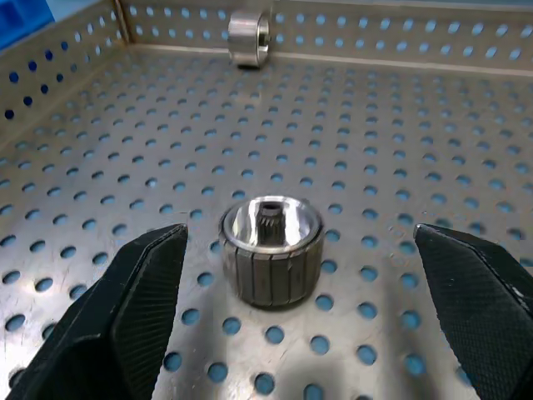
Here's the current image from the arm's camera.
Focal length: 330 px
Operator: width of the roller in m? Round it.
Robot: 0.03 m
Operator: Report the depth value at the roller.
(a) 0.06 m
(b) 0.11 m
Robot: (b)
